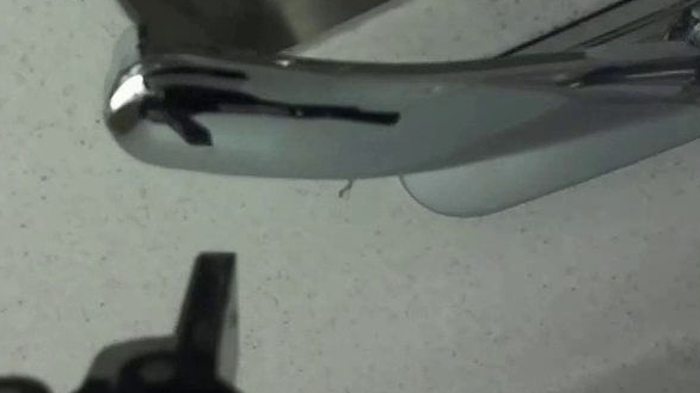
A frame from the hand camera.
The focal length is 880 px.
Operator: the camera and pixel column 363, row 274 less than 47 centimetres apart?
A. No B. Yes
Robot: B. Yes
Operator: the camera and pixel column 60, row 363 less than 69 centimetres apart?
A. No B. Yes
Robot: B. Yes
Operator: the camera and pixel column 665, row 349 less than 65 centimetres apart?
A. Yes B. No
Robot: A. Yes
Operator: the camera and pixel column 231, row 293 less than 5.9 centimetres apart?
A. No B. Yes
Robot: A. No
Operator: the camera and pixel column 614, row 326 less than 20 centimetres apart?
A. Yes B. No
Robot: B. No
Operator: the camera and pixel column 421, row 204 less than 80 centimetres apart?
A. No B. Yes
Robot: B. Yes
